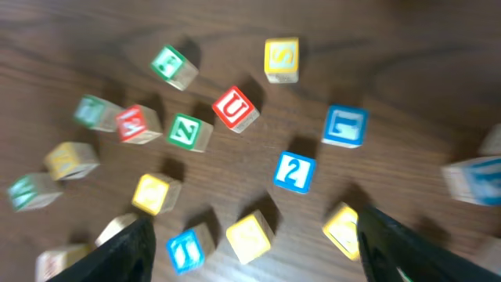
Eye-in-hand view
Question: From what you can see, is the cube located at (249,234) too wide to fit between fingers opened to 2.6 cm?
(A) No (B) Yes
Answer: B

Question: Does the block located at (233,108) have a width above 2 cm?
(A) No (B) Yes
Answer: B

Question: In the wrist camera image, which vertical direction is the cube located at (249,234) from the block located at (233,108)? Choose down or up.
(A) up (B) down
Answer: B

